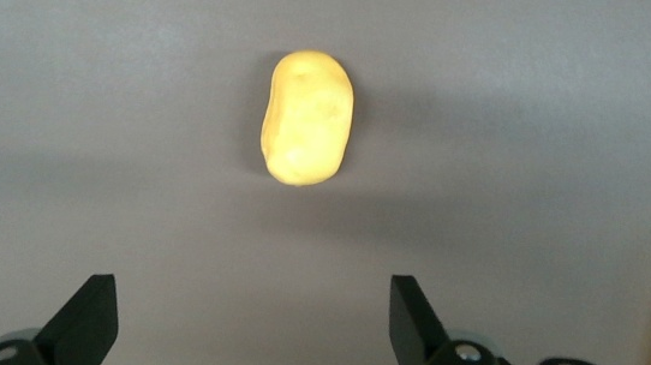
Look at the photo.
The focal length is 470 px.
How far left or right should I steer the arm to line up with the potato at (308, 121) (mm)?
25mm to the right.
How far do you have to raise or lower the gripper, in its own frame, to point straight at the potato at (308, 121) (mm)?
56mm up.
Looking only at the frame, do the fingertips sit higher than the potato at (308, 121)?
No.
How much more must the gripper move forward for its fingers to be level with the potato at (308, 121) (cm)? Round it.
Approx. 13cm.
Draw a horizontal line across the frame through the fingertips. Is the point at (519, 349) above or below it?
Below.
